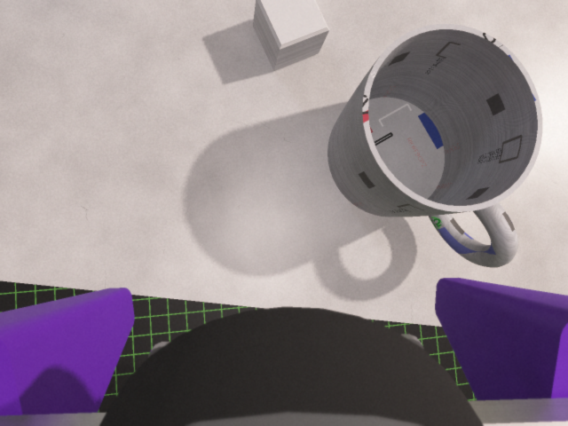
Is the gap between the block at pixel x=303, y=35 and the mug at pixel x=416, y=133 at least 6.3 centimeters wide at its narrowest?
no
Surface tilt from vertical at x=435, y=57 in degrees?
2 degrees
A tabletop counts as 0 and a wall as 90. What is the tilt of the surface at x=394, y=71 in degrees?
87 degrees
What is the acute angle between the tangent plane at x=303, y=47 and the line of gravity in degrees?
0 degrees
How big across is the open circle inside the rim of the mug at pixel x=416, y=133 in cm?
6.8 centimeters
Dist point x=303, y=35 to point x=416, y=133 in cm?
7.9 centimeters
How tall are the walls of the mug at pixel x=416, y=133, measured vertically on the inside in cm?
6.4 centimeters
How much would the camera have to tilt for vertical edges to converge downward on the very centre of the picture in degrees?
9 degrees
